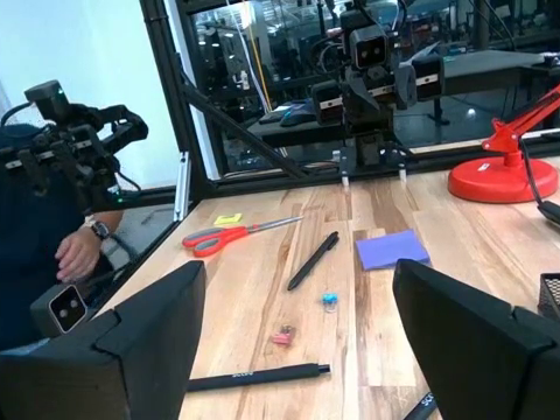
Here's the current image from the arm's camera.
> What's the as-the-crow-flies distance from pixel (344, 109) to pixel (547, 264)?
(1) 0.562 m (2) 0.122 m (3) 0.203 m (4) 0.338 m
(4) 0.338 m
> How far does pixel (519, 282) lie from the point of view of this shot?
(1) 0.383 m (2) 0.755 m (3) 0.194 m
(1) 0.383 m
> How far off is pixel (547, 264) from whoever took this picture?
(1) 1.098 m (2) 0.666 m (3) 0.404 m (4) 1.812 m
(3) 0.404 m
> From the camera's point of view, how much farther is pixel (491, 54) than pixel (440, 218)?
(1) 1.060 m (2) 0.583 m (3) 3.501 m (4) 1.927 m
(2) 0.583 m
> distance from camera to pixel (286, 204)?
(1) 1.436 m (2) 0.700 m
(2) 0.700 m
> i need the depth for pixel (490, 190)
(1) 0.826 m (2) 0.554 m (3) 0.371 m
(2) 0.554 m
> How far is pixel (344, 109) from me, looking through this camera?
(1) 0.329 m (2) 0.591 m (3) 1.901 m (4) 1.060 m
(2) 0.591 m
